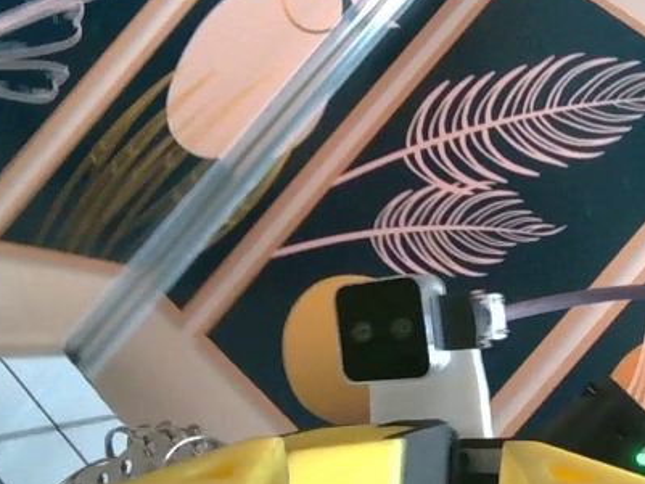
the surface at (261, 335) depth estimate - 79 centimeters
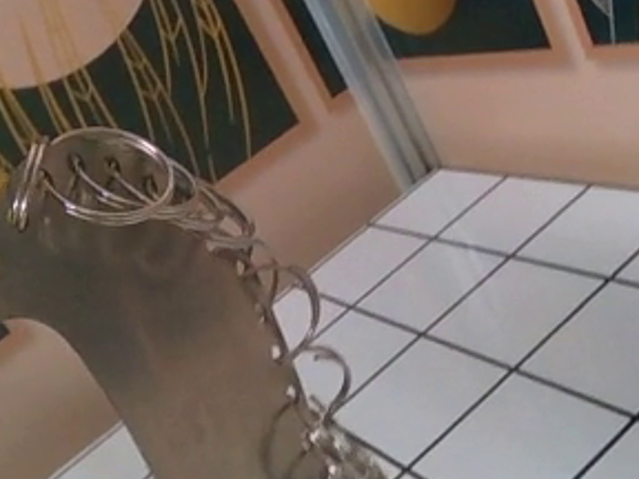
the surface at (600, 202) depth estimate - 71 centimeters
